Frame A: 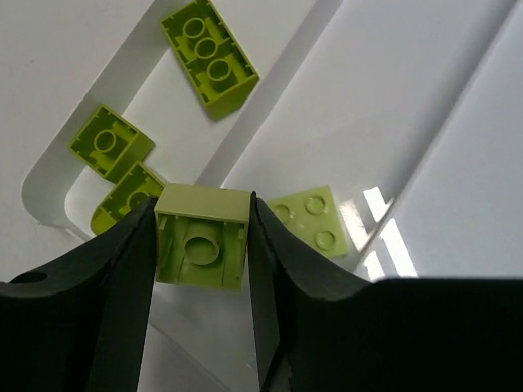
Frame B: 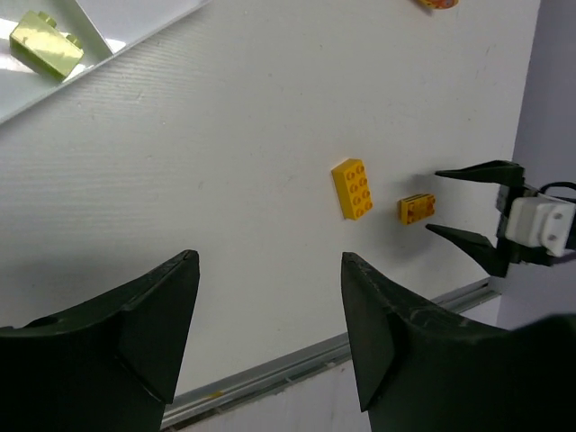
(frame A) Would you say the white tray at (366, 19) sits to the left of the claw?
no
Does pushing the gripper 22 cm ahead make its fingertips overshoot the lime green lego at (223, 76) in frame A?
yes
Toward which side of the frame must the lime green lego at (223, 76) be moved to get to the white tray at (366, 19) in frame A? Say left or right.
right
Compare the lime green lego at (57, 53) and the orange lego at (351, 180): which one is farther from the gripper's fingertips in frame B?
orange lego
